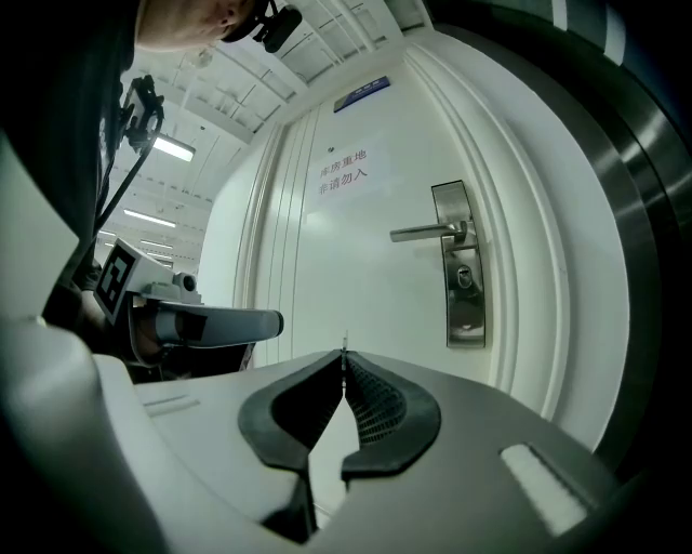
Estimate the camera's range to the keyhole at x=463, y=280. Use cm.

26.1 centimeters

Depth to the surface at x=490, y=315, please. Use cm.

22.2 centimeters

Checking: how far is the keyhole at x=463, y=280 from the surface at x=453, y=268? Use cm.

2.8 centimeters

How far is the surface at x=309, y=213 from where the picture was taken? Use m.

0.552 meters

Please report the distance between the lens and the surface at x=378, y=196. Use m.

0.404 meters

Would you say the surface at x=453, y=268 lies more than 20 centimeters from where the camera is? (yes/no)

yes

